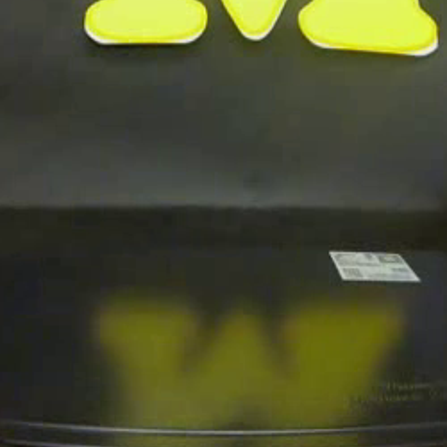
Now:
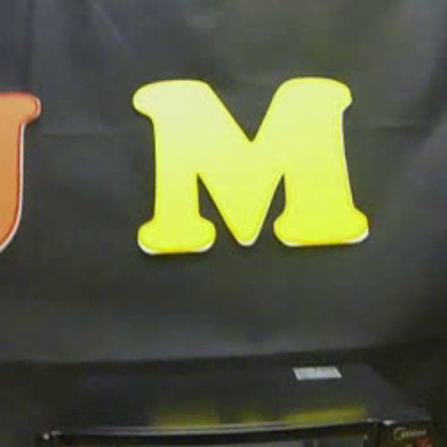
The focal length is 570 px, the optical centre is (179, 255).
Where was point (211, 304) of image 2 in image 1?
[194, 128]
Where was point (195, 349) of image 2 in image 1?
[161, 199]
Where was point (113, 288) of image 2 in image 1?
[46, 98]
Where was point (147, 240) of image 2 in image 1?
[99, 24]
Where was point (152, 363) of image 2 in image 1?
[95, 218]
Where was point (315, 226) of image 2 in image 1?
[360, 24]
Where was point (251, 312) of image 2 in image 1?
[254, 144]
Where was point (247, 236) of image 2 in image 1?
[256, 27]
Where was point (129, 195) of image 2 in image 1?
out of view
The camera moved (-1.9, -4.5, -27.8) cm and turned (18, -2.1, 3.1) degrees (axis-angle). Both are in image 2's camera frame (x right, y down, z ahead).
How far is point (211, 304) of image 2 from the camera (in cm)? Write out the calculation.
Match in image 1: (194, 128)
Lens distortion: too large to triangulate
Depth by eye ≈ 79.4 cm
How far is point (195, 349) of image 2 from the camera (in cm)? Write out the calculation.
Match in image 1: (161, 199)
Lens distortion: too large to triangulate
Depth by eye ≈ 79.2 cm
